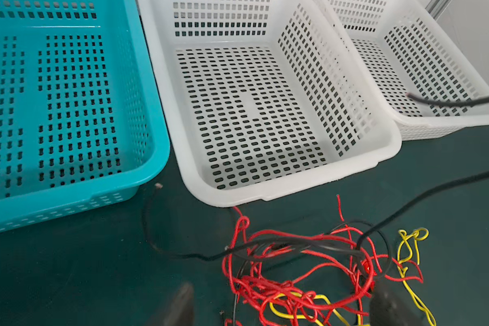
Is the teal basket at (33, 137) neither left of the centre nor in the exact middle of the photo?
No
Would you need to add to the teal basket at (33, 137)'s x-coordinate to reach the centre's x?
Yes
